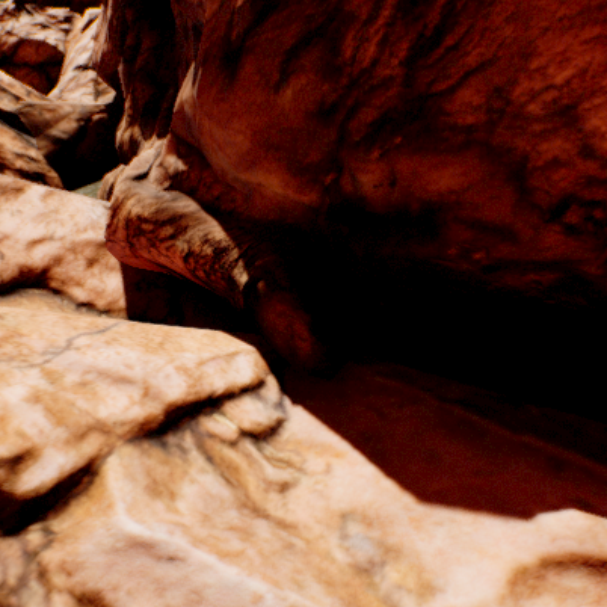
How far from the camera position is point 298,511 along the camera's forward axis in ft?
19.9

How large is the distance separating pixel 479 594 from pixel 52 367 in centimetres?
640

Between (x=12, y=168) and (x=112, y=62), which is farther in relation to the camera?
(x=112, y=62)

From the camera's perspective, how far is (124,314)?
10847 millimetres

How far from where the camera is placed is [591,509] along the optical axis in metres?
4.75

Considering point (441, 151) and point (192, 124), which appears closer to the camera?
point (441, 151)

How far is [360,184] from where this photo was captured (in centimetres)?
714

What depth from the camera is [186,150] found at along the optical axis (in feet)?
32.2

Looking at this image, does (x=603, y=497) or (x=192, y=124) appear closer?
(x=603, y=497)

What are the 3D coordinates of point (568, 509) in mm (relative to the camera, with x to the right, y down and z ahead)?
(2475, 1940, 4799)

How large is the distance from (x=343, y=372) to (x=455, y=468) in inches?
102

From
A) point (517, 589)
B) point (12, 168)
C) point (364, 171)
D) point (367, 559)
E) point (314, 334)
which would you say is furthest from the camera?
point (12, 168)

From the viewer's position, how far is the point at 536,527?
15.6ft

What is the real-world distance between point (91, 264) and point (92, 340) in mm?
3842

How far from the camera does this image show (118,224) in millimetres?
10075

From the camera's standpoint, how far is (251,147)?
7663 mm

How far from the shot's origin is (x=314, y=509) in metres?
6.01

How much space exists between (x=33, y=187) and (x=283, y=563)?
1185 centimetres

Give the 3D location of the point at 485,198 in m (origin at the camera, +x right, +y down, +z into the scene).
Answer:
(2.15, -1.26, 5.96)

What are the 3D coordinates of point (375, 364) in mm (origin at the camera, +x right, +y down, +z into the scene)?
(1101, 959, 7747)

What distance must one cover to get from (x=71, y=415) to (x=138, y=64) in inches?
508

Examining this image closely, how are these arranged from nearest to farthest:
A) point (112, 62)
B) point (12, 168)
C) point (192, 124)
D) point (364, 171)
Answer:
point (364, 171) → point (192, 124) → point (12, 168) → point (112, 62)

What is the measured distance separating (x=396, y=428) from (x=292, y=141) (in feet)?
14.5
